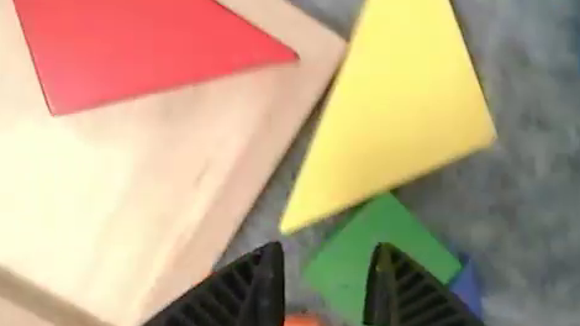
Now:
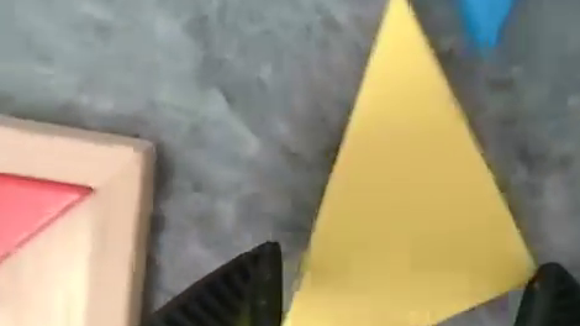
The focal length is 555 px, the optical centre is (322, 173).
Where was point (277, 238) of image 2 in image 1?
hidden
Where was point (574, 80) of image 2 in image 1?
out of view
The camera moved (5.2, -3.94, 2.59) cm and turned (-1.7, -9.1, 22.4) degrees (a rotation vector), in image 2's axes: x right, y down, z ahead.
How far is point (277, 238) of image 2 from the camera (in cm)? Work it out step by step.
Match in image 1: hidden, so can't triangulate
Estimated depth ≈ 13.6 cm
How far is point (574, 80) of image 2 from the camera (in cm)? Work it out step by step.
Match in image 1: out of view, so can't triangulate
Estimated depth ≈ 12.7 cm
